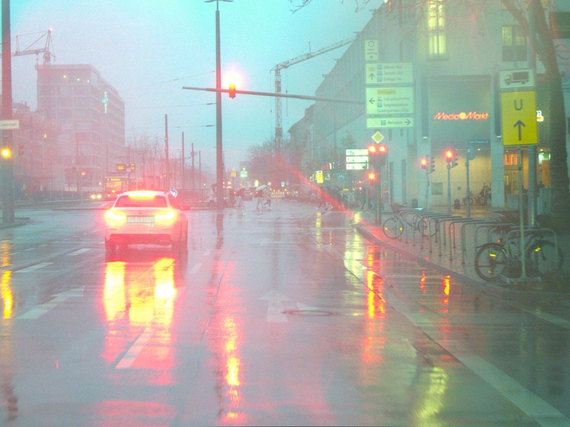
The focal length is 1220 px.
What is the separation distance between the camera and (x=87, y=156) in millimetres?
51236

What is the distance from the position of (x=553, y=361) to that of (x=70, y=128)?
3460cm

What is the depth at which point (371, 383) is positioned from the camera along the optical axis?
51.3 meters

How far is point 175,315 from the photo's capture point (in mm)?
28965

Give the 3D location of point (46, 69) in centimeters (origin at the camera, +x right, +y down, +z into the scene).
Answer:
(-985, -595, 5061)

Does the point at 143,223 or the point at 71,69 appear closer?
the point at 143,223

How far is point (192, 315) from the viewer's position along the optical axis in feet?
95.3

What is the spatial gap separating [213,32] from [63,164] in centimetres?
830

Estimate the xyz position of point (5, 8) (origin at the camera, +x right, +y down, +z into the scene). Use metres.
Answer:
(-11.41, -8.34, 50.00)

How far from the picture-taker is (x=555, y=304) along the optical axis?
58.8 ft

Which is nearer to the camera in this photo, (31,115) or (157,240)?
(157,240)

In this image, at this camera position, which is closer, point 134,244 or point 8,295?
point 134,244

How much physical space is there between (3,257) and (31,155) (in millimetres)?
4355

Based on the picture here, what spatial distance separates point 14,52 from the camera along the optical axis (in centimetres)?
5032

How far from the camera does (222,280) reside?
2922 cm

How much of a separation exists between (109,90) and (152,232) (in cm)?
2313

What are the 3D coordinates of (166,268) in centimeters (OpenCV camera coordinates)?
(-280, 131, 2903)

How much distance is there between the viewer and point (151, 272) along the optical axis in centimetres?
2906

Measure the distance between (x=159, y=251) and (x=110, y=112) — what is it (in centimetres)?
2318

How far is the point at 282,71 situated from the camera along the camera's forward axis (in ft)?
168

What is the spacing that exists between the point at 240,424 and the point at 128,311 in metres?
21.1
